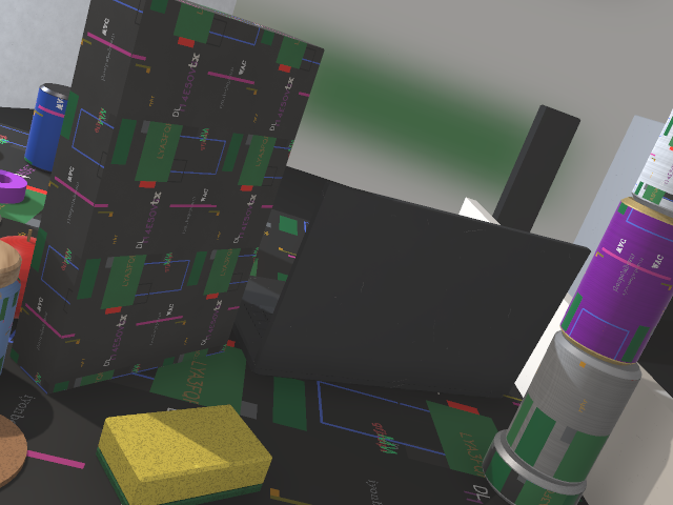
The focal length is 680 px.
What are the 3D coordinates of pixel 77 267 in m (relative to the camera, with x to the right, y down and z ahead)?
(-0.177, 0.010, 0.470)

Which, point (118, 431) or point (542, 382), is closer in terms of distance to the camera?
point (118, 431)

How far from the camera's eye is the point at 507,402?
2.486 ft

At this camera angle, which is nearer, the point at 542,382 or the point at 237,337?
the point at 542,382

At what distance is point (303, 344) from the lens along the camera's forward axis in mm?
624

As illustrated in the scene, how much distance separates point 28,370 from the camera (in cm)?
51.1

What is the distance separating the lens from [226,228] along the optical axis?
568 millimetres

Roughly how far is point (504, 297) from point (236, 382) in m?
0.28

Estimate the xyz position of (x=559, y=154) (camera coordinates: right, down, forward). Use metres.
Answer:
(0.609, -0.268, 1.854)

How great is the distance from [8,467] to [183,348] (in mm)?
196

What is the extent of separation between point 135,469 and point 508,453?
12.38 inches

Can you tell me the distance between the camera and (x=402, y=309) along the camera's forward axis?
0.64 m

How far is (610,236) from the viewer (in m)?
0.53

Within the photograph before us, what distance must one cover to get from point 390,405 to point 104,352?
275mm

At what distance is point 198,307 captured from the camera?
1.922 feet

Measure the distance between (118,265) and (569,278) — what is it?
17.50 inches

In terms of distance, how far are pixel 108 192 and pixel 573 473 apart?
0.42 m

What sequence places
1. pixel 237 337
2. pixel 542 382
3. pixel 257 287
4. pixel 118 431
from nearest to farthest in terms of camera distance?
1. pixel 118 431
2. pixel 542 382
3. pixel 237 337
4. pixel 257 287

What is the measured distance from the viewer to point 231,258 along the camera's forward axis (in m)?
0.59

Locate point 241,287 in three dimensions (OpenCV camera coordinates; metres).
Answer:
(-0.086, 0.032, 0.620)

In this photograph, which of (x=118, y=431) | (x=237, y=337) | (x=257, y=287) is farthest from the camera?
(x=257, y=287)

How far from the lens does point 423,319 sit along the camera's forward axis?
65.8cm

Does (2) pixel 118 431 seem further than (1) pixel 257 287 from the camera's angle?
No
